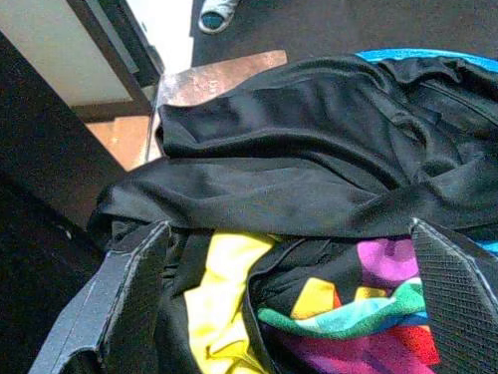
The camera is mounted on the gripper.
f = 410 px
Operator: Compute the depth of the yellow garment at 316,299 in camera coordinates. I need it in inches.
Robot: 7.4 in
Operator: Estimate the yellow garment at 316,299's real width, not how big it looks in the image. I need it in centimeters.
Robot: 1.6 cm
